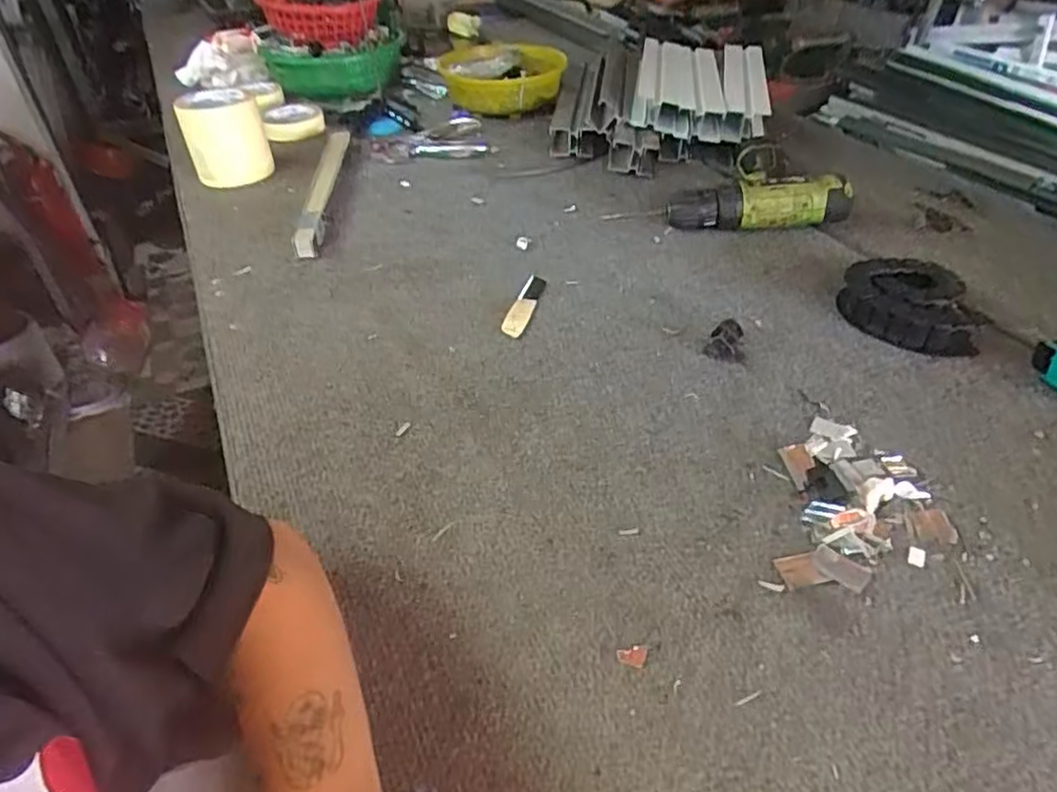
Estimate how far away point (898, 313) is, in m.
0.543
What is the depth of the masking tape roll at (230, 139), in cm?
77.1
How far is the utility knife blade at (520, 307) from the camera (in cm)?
59.9
